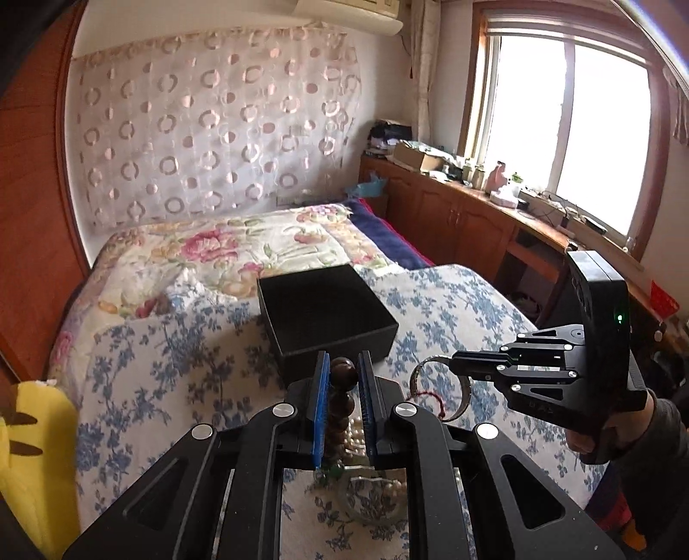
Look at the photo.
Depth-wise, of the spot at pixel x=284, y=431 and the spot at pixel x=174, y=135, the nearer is the spot at pixel x=284, y=431.
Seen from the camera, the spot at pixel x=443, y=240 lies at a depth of 1.59 metres.
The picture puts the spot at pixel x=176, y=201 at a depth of 1.64 metres.
